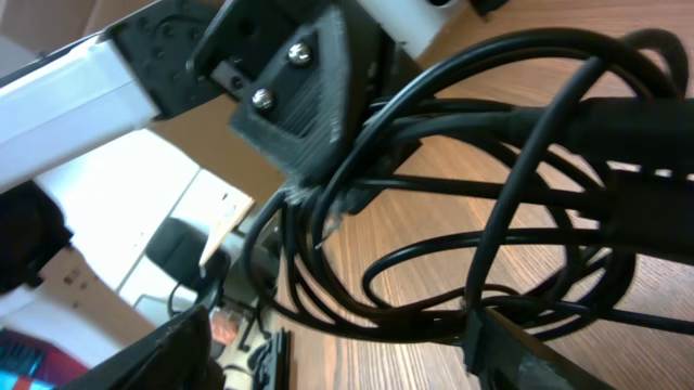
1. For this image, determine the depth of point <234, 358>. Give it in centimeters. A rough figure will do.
283 centimetres
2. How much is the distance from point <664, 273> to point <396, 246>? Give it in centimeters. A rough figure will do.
29 centimetres
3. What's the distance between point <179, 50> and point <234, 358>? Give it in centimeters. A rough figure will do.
309 centimetres
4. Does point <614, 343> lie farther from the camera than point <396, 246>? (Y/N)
N
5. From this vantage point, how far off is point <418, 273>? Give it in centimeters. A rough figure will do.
41 centimetres
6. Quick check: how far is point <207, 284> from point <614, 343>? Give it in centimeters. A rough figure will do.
269 centimetres
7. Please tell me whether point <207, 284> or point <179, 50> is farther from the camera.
Point <207, 284>
